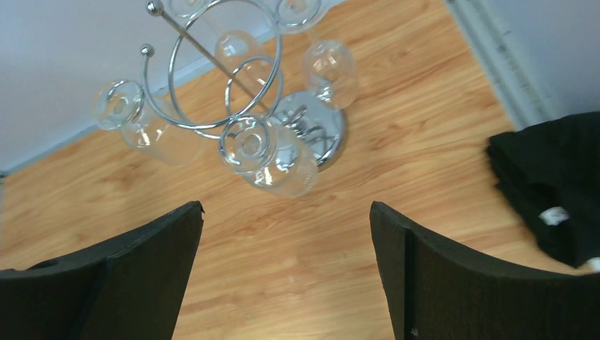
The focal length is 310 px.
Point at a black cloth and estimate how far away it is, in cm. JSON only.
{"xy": [544, 157], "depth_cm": 32.2}
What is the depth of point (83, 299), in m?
0.067
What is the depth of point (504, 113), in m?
0.408
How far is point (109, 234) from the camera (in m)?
0.615
